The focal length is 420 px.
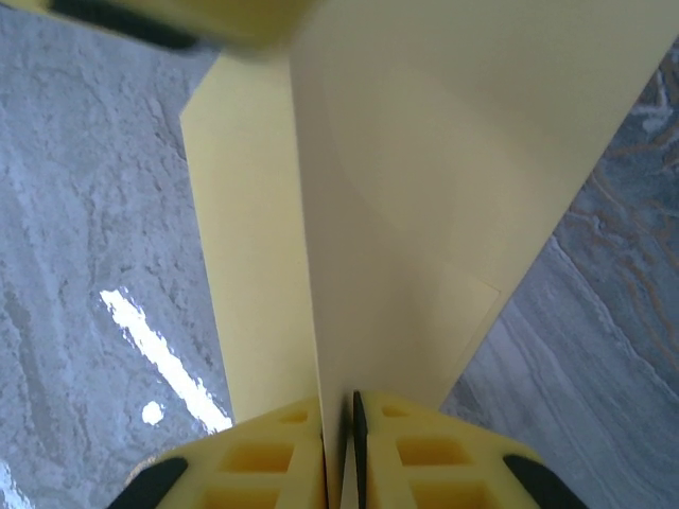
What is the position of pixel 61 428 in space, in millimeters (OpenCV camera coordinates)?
(-72, 45, 105)

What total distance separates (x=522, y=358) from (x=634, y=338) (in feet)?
0.084

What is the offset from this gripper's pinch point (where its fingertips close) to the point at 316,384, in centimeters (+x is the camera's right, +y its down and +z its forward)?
(-0.7, -0.5, 0.5)

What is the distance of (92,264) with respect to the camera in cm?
10.8

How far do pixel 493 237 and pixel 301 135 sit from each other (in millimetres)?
53

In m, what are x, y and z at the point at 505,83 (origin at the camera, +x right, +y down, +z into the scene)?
(0.039, -0.041, 0.099)

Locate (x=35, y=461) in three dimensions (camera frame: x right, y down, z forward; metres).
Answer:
(-0.078, 0.053, 0.105)

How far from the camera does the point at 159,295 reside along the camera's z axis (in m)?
0.105

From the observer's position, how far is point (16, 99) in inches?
4.48

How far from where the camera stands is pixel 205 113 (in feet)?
0.351

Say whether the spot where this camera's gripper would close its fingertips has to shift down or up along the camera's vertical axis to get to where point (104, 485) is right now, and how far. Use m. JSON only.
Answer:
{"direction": "down", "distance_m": 0.022}

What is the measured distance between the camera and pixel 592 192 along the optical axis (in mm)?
97

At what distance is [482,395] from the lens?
96 millimetres

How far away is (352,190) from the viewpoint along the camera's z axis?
0.329 feet

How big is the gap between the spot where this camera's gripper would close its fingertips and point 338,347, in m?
0.014

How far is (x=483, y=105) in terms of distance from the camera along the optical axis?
99 millimetres

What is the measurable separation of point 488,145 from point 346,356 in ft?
0.197

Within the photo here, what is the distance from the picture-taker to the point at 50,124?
0.368 feet

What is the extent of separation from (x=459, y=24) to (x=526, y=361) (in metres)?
0.082

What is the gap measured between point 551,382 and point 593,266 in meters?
0.028

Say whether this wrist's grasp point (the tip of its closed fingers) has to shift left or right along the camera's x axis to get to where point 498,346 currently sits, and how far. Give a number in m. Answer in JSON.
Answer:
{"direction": "right", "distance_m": 0.036}

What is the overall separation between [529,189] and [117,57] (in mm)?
113
